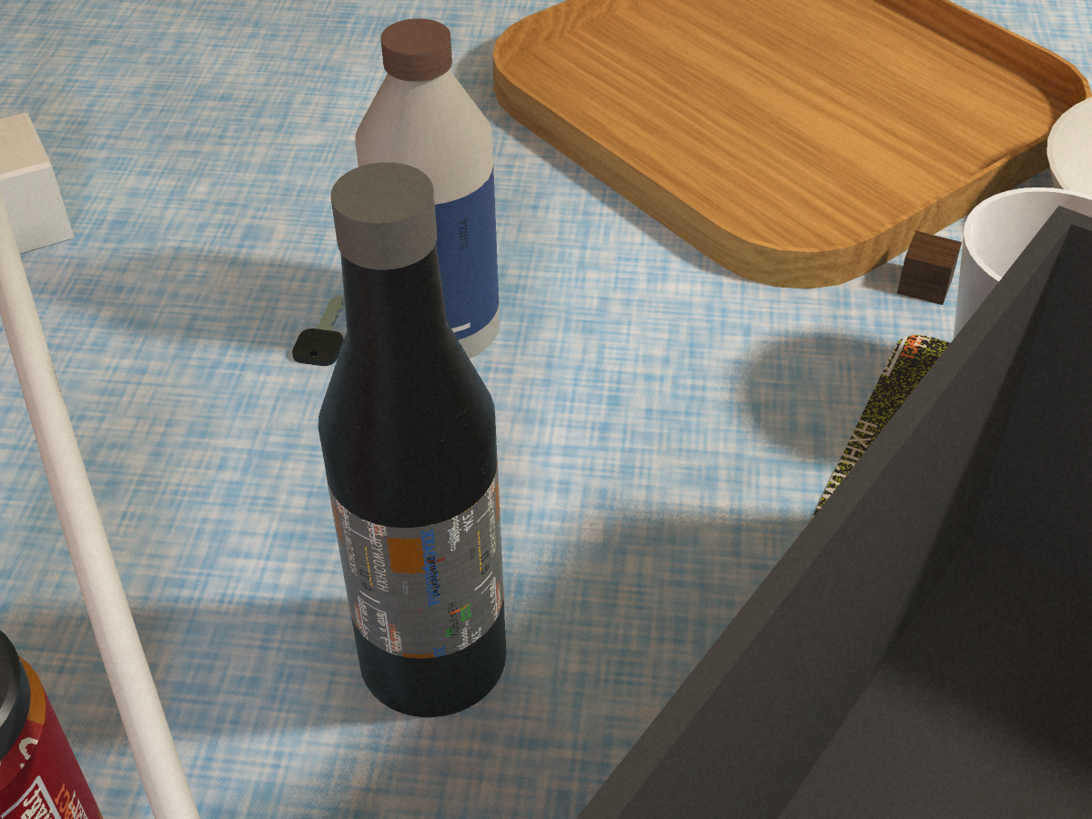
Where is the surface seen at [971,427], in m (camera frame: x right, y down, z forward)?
(0.152, 0.006, 0.501)

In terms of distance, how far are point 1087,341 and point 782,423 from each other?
17.4 cm

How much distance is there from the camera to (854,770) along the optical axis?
528 mm

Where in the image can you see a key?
(320, 338)

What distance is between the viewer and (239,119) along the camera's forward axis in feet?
2.792

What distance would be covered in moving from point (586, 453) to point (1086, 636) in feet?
0.750

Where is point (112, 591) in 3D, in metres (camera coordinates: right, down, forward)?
(-0.124, 0.052, 0.399)

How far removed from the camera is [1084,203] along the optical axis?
24.38 inches

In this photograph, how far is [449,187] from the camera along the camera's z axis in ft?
2.041

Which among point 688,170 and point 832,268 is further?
point 688,170

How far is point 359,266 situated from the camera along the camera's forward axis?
41.2 centimetres

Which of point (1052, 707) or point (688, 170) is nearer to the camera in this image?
point (1052, 707)

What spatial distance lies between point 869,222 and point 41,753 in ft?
1.719

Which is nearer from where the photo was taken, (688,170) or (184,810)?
(184,810)

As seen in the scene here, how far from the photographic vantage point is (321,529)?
0.620 metres

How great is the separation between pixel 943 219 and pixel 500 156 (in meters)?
0.254

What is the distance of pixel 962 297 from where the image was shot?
2.008ft

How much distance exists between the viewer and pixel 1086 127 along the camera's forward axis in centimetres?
77.4

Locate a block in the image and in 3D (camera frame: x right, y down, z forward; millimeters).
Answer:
(929, 267), at (195, -72, 712)
